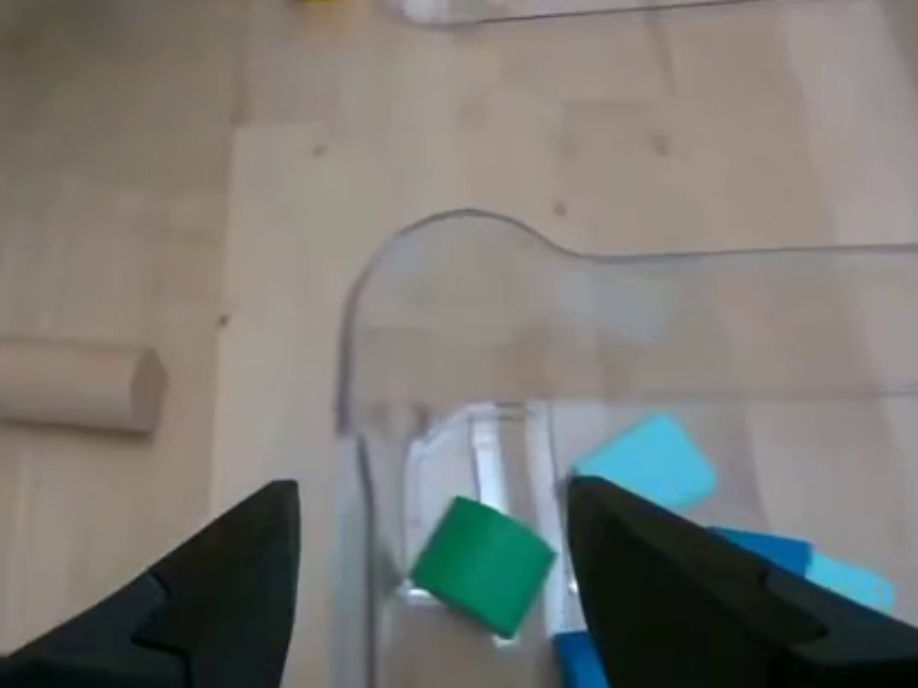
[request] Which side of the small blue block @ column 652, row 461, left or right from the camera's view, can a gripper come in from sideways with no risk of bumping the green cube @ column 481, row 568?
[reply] Right
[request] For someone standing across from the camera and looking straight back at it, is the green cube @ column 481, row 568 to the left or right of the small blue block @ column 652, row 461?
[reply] Right
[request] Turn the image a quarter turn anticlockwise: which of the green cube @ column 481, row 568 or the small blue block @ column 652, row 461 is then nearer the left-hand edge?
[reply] The small blue block
